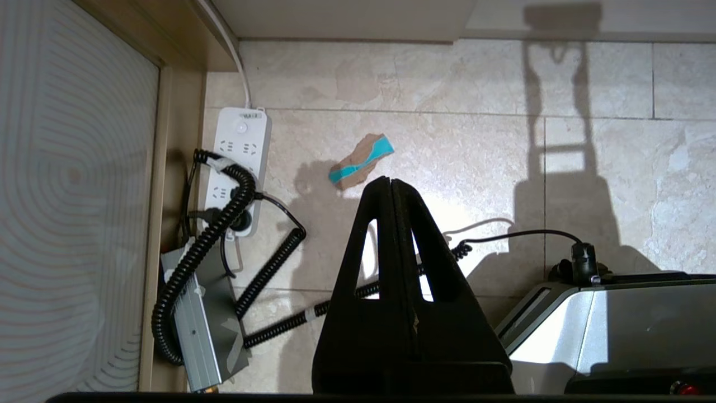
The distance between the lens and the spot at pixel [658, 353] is 40.2cm.
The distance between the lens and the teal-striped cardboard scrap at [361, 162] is 67.3cm.
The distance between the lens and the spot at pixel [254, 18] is 61.0cm.
